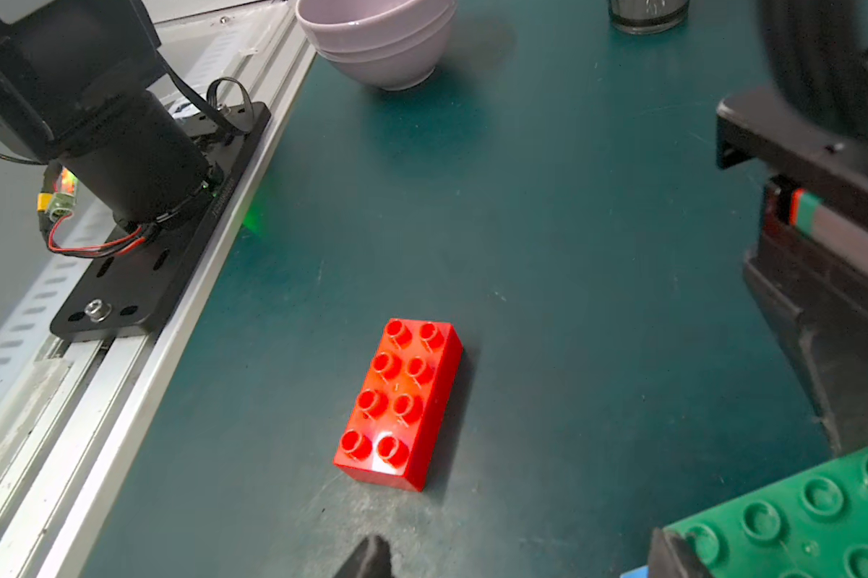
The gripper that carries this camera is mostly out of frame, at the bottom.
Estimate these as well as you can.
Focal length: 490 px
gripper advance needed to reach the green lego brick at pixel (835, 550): 1.9 centimetres
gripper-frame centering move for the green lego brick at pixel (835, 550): right: 8.3 centimetres; down: 2.0 centimetres
